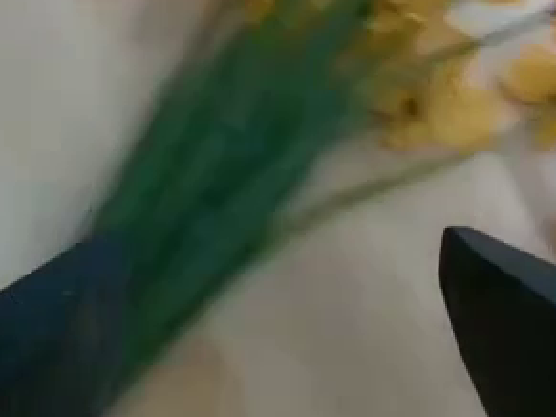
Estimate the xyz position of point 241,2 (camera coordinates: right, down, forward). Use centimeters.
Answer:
(-1.0, -5.5, 16.1)

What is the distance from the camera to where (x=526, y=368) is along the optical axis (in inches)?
3.36

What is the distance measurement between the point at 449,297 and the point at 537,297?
26mm

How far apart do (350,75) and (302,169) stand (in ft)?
0.082

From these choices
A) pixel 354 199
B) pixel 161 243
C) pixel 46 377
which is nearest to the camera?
pixel 46 377

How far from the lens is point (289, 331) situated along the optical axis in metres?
0.147

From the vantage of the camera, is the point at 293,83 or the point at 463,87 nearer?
the point at 293,83

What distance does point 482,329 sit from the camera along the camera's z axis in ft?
0.314

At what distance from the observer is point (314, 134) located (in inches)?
5.70

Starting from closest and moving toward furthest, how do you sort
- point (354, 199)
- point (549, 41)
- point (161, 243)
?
point (161, 243) → point (354, 199) → point (549, 41)

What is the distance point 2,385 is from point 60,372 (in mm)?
15

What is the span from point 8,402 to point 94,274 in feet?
0.083

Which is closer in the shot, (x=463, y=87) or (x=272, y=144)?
(x=272, y=144)

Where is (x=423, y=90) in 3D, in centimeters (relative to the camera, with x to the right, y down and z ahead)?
(3.6, -3.0, 15.6)

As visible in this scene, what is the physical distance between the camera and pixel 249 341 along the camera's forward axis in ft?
0.475

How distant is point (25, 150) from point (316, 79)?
71mm

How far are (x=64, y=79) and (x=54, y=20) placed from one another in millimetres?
17

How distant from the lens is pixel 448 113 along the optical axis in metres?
0.159

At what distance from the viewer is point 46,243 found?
141 millimetres

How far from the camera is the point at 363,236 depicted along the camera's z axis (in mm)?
157

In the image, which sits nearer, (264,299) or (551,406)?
(551,406)

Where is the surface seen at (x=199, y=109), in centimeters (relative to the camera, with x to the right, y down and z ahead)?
(-1.8, -2.3, 14.0)

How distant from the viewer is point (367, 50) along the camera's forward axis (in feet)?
0.482
